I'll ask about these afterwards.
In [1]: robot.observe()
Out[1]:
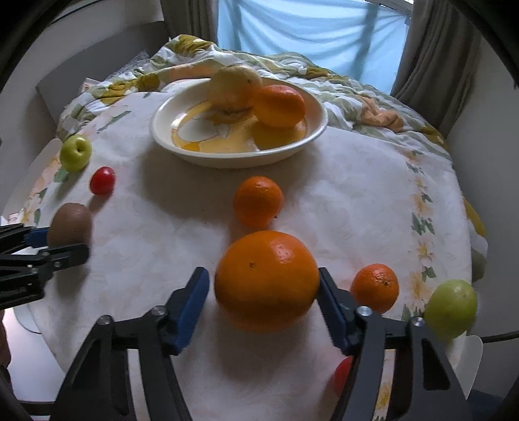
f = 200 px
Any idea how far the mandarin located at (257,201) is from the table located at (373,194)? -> 125 millimeters
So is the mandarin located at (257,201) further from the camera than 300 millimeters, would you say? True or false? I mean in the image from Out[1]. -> False
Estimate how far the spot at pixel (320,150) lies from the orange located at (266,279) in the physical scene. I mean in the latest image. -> 170 millimeters
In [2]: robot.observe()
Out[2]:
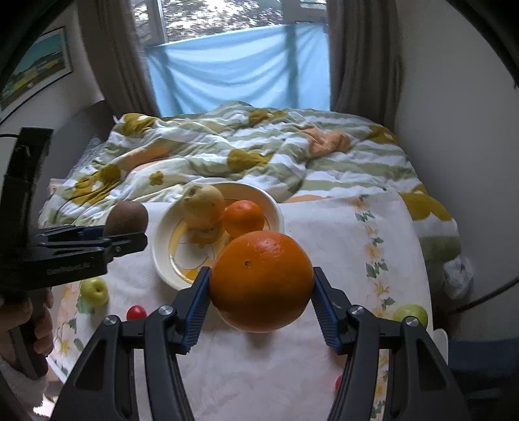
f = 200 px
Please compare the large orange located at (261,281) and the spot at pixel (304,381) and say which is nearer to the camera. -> The large orange located at (261,281)
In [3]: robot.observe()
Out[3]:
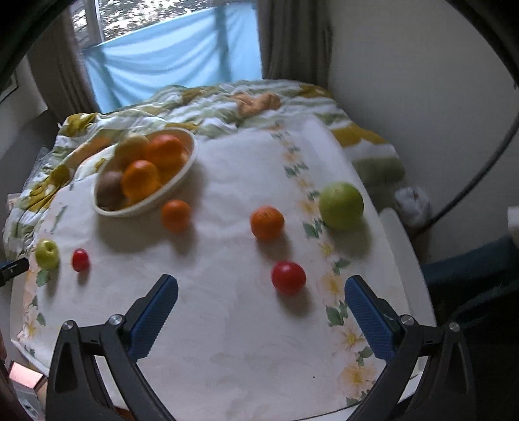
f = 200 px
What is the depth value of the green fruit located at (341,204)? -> 192 millimeters
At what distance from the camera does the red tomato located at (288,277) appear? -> 170 millimeters
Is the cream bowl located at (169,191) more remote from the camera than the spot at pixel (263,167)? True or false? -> False
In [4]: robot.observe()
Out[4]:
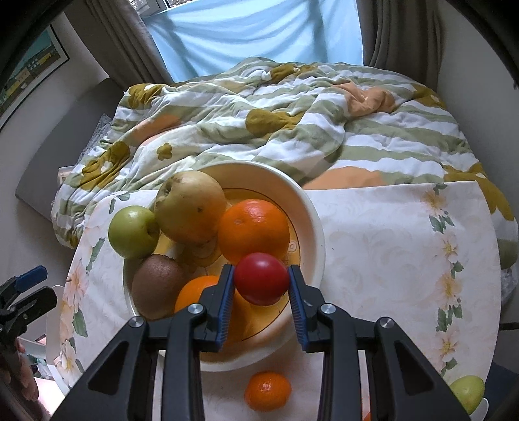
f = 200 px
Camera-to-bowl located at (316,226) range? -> 147 millimeters
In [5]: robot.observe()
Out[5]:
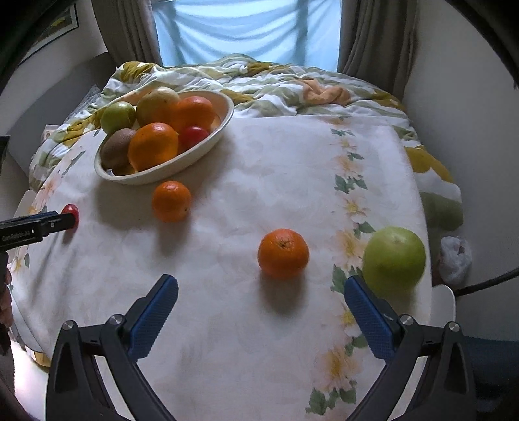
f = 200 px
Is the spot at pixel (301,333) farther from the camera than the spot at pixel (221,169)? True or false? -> False
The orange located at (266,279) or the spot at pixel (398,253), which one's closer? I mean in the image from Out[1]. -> The orange located at (266,279)
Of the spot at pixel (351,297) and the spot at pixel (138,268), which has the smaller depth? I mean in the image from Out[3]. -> The spot at pixel (351,297)
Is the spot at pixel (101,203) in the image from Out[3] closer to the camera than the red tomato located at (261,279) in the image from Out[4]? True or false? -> False
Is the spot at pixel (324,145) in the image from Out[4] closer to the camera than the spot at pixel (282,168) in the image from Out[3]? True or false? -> False
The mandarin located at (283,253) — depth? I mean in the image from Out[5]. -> 128 millimeters
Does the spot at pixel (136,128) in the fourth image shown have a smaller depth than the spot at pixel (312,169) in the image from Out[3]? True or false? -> False
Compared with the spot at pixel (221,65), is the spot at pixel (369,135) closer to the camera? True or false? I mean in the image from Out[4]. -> True
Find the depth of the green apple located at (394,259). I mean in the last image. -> 106 millimeters
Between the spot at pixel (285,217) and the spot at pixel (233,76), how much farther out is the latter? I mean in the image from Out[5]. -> 637 millimeters
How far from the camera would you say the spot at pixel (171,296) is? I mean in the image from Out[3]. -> 99 millimeters
